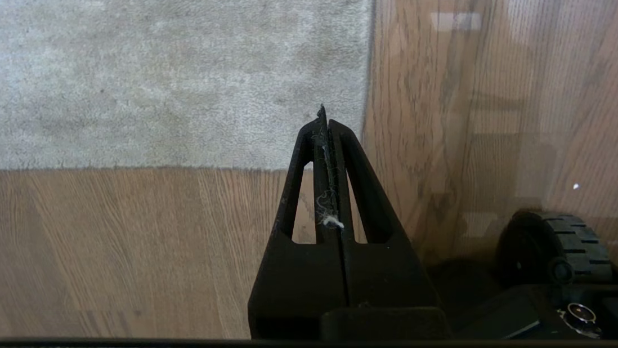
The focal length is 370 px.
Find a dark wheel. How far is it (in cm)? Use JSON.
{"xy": [550, 250], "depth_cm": 44.3}
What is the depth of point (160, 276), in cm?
60.2
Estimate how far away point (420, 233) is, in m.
0.555
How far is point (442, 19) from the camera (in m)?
0.428
